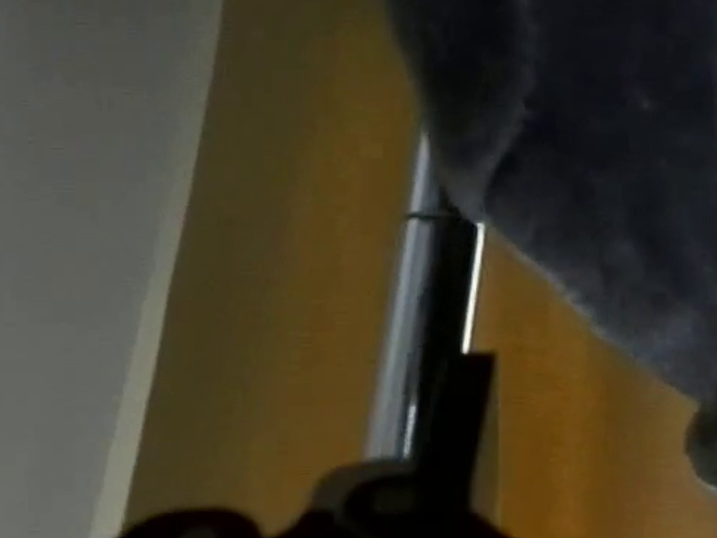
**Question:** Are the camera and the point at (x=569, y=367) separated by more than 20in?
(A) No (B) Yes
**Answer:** B

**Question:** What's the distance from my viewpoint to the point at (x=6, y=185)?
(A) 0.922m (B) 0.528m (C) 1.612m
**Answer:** C

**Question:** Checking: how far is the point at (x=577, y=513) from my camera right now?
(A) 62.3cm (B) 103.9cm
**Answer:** B

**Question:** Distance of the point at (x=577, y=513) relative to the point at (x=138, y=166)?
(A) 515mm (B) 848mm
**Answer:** B

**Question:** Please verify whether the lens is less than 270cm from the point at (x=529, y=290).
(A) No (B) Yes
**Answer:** B

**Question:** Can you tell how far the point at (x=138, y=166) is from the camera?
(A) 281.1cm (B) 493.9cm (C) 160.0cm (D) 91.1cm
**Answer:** C

